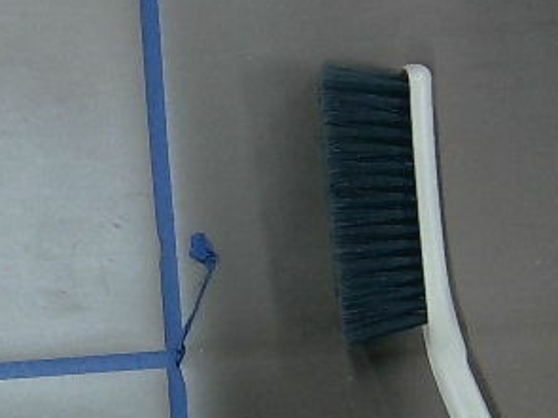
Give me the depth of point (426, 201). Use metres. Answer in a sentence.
The camera sees point (426, 201) at a depth of 0.468 m.
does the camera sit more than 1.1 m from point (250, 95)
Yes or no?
No.
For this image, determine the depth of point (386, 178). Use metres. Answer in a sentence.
The scene depth at point (386, 178) is 0.469 m.
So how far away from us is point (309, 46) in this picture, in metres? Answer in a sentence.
The camera sees point (309, 46) at a depth of 0.478 m.
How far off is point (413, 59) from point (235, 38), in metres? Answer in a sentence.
The real-world distance between point (235, 38) and point (413, 59) is approximately 0.096 m.
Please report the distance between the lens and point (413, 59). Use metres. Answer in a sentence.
The distance from the camera to point (413, 59) is 0.486 m.
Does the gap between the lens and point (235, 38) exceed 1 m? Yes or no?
No.
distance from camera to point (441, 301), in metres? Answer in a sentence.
The camera sees point (441, 301) at a depth of 0.478 m.
